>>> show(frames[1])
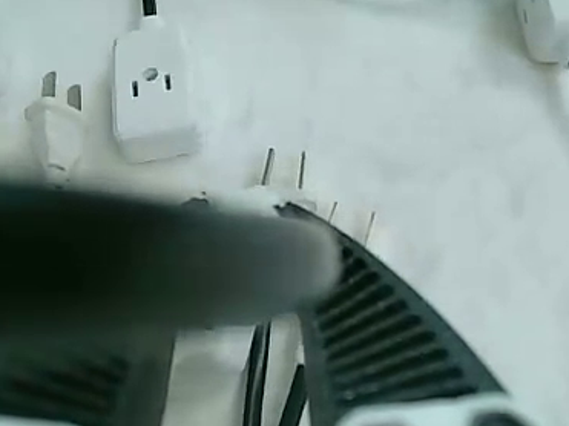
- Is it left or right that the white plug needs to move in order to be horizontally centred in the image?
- Right
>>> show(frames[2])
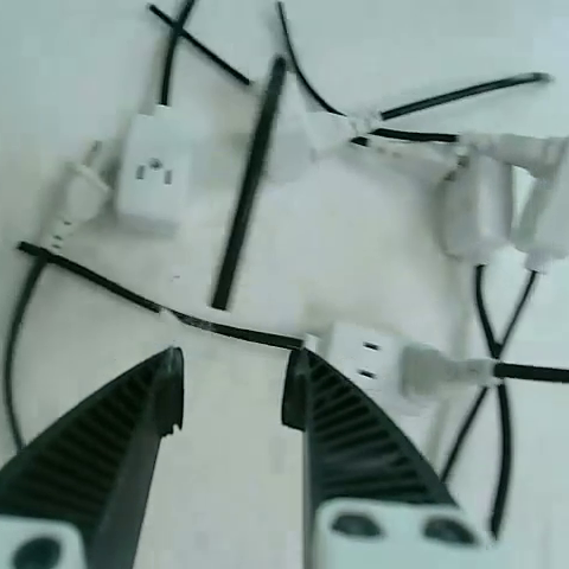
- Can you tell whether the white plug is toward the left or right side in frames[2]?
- Right
